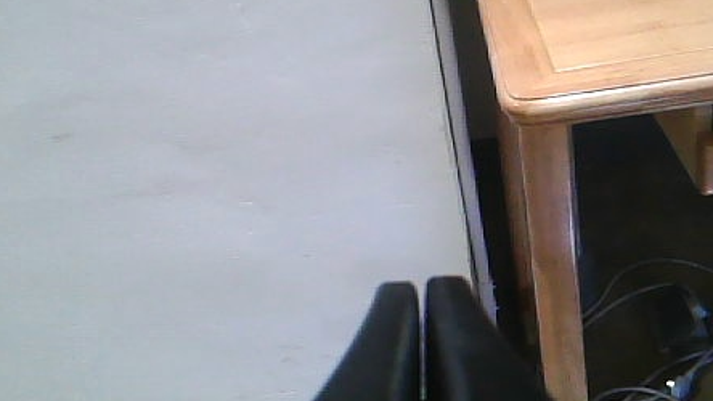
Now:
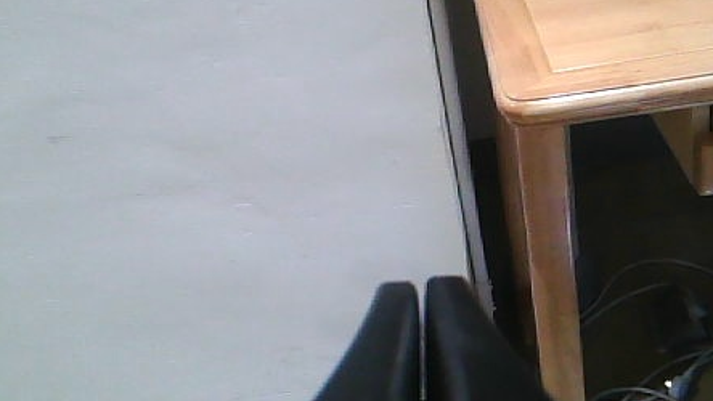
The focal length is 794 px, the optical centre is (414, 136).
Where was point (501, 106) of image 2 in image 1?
[504, 106]
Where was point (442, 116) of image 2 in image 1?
[445, 115]
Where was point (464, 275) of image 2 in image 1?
[466, 274]
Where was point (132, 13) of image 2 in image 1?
[135, 12]
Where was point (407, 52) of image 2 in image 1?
[409, 51]
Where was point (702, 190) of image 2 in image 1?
[704, 189]
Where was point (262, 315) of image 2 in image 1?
[264, 314]
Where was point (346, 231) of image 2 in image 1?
[348, 231]
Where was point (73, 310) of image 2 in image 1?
[75, 308]
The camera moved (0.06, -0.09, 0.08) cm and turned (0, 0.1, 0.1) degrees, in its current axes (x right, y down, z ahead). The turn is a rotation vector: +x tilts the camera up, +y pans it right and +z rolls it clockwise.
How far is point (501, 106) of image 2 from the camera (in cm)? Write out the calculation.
Same point in image 1: (504, 106)
Lens distortion: small
Without the rotation = (504, 106) rotated by (0, -0.1, -0.1) degrees = (503, 106)
Shift in x = 503 − 501 = 2 px, too small to triangulate
Estimated depth ≈ 58.3 cm
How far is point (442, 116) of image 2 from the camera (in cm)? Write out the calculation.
Same point in image 1: (445, 115)
Lens distortion: small
Without the rotation = (445, 115) rotated by (0, -0.1, -0.1) degrees = (444, 115)
Shift in x = 444 − 442 = 2 px, too small to triangulate
Estimated depth ≈ 93.0 cm
